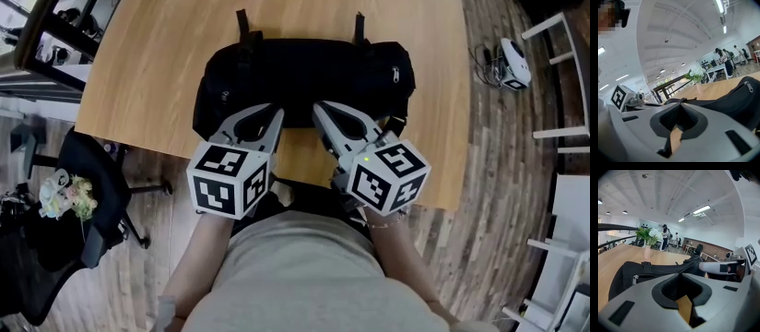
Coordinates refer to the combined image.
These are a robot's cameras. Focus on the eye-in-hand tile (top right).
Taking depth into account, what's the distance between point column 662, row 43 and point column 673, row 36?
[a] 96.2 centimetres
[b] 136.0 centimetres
[a] 96.2 centimetres

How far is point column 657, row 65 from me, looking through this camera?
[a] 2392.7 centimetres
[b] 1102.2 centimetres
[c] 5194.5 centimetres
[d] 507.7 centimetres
[d] 507.7 centimetres

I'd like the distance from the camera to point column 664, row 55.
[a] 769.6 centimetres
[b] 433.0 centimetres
[b] 433.0 centimetres

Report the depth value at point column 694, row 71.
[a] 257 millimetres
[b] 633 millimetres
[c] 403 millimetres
[c] 403 millimetres

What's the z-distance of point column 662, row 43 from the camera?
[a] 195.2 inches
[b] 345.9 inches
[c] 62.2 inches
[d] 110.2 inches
[d] 110.2 inches

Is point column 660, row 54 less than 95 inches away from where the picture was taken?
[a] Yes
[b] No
[b] No

